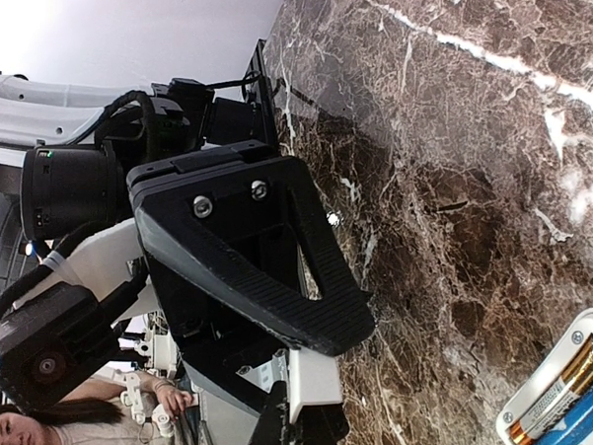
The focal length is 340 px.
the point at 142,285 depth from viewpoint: 5.4 inches
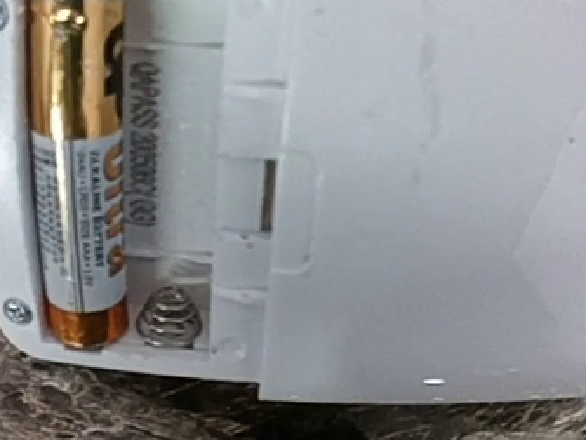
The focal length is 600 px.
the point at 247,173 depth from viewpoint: 2.4 inches
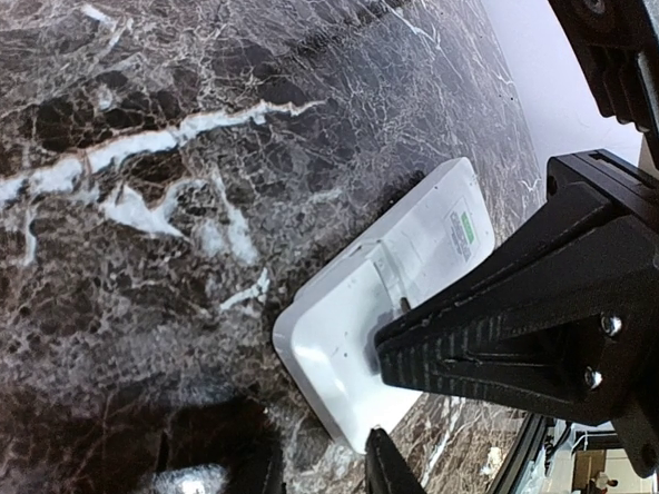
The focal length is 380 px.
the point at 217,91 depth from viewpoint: 4.0 inches
